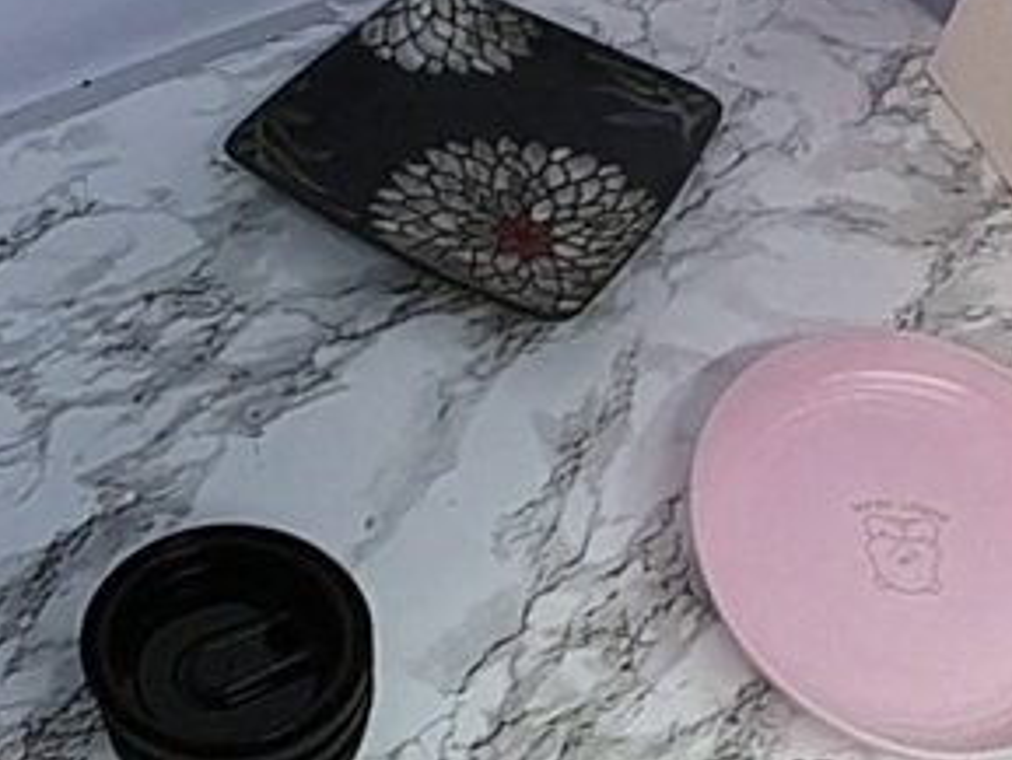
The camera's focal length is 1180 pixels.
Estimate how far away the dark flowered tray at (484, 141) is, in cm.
59.6
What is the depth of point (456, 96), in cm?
61.4
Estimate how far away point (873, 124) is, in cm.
63.2
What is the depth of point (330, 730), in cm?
32.8
